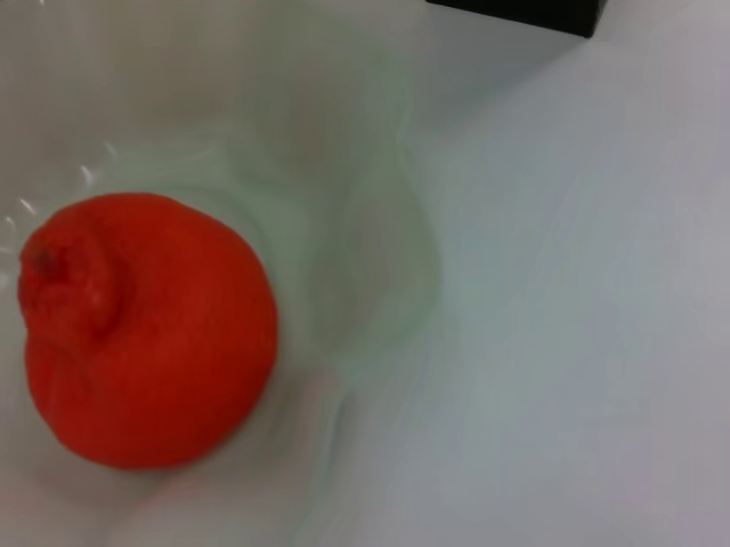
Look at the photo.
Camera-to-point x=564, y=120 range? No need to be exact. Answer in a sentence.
I'd estimate 258 millimetres.
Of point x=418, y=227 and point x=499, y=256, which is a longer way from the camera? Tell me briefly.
Point x=499, y=256, I'd say.
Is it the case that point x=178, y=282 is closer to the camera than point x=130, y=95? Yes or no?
Yes.
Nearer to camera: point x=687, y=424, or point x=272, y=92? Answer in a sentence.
Pretty sure it's point x=687, y=424.
